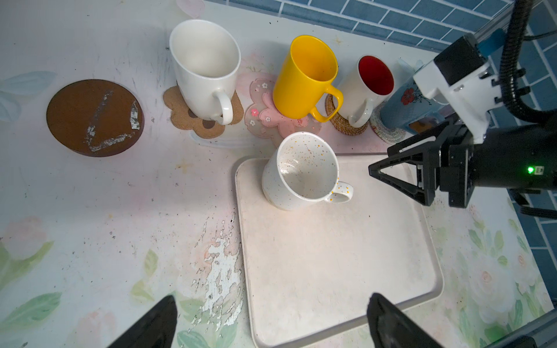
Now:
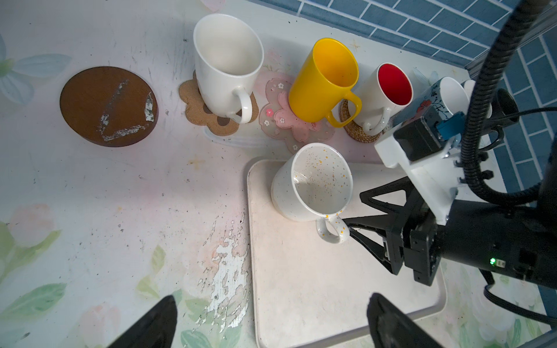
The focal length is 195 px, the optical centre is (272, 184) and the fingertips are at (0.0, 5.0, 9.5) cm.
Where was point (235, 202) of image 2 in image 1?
[224, 203]
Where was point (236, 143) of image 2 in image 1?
[223, 145]
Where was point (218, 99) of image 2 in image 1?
[201, 103]
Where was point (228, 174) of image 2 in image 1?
[216, 175]
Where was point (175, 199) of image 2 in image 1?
[165, 203]
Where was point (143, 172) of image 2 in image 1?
[131, 179]
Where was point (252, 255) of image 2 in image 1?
[244, 253]
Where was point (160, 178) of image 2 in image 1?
[149, 184]
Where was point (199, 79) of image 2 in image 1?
[180, 84]
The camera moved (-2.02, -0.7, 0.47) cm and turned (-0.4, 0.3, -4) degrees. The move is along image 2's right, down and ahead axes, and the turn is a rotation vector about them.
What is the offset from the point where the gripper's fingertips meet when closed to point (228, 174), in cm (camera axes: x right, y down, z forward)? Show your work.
Match in image 1: (216, 175)
Lens distortion: small
With the camera's turn undone = (216, 175) rotated by (0.4, -0.3, 4) degrees = (216, 170)
Disparity in x = 216 − 228 = -12 px
Pixels from centre = 216 − 272 = -56 px
Depth = (focal length × move right − pixels from centre × move ahead) / disparity = (195 × (-2.02) − (-56) × 0.47) / (-12) = (-393.9 − (-26.32)) / (-12) = -367.58 / (-12) = 30.6 cm
Right of the camera = (x − centre x) × depth / focal length = (228 − 272) × 30.6 / 195 = -6.9 cm
Down from the camera = (y − centre y) × depth / focal length = (174 − 184) × 30.6 / 195 = -1.6 cm
Offset = (right, down, depth) − fingertips = (-6.9, -1.6, 30.6) − (0.0, 5.0, 9.5) = (-6.9, -6.6, 21.1) cm
Between the fingers? no
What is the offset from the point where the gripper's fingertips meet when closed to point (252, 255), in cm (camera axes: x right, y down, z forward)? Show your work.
Match in image 1: (244, 253)
Lens distortion: small
With the camera's turn undone = (244, 253) rotated by (0.4, -0.3, 4) degrees = (238, 249)
Disparity in x = 238 − 252 = -14 px
Pixels from centre = 238 − 272 = -34 px
Depth = (focal length × move right − pixels from centre × move ahead) / disparity = (195 × (-2.02) − (-34) × 0.47) / (-14) = (-393.9 − (-15.98)) / (-14) = -377.92 / (-14) = 27.0 cm
Right of the camera ≈ -2.8 cm
Down from the camera ≈ 9.2 cm
Offset = (right, down, depth) − fingertips = (-2.8, 9.2, 27.0) − (0.0, 5.0, 9.5) = (-2.8, 4.2, 17.5) cm
Between the fingers? no
